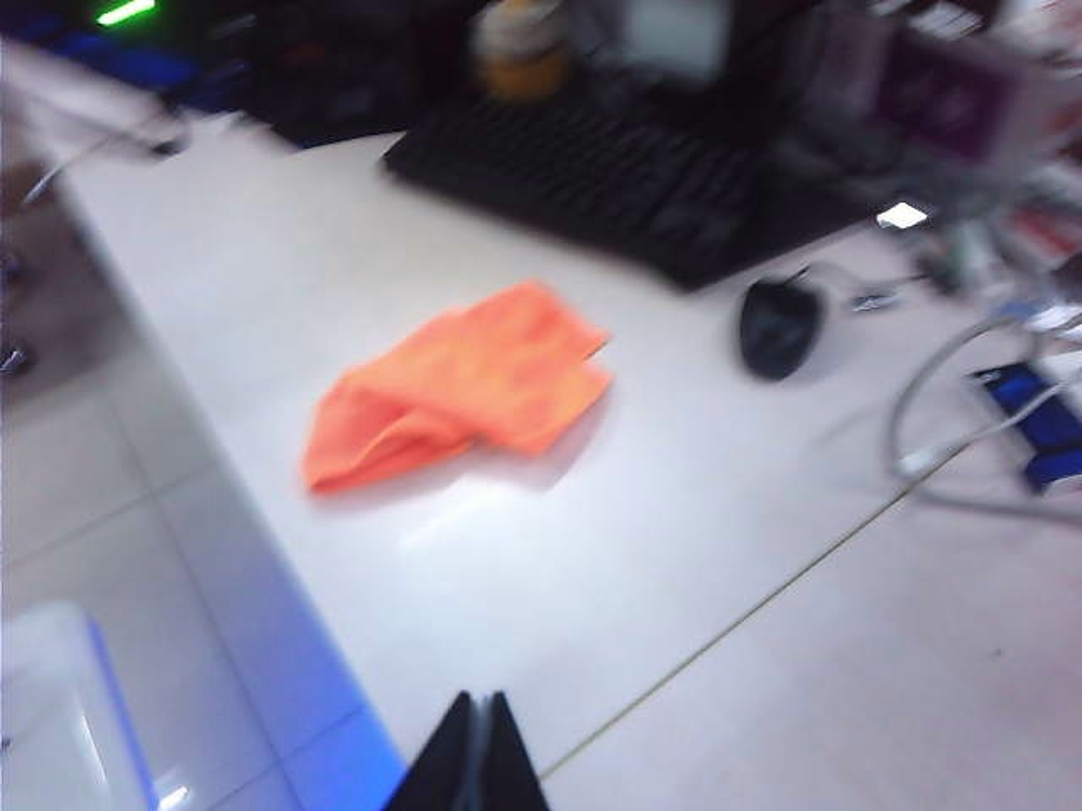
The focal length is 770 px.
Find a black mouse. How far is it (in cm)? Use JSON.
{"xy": [783, 311], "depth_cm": 57.3}
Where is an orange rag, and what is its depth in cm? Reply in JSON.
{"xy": [497, 372], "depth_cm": 55.5}
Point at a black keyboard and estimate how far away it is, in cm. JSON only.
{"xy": [655, 193], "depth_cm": 66.2}
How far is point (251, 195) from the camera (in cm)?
77.8
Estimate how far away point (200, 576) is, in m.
1.39
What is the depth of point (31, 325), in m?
1.90
